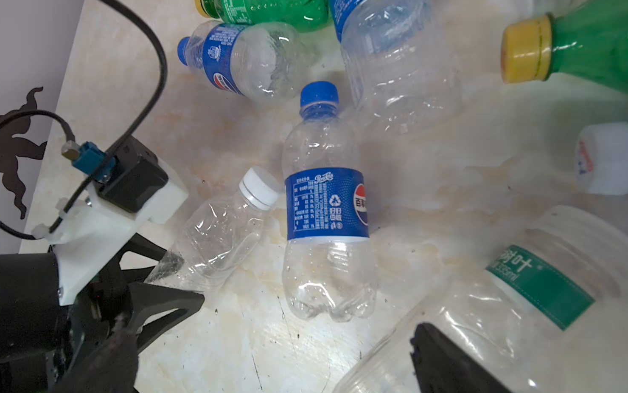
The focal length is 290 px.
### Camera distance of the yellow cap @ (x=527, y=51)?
16.3 centimeters

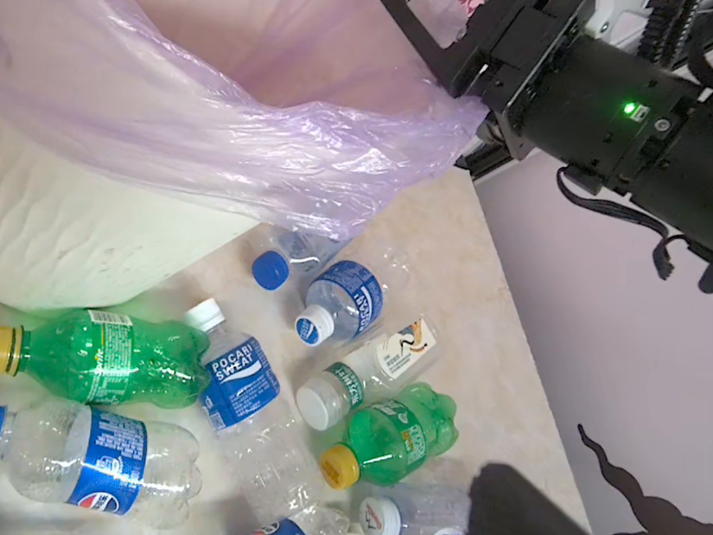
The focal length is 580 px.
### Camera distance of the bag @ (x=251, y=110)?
20.6 centimeters

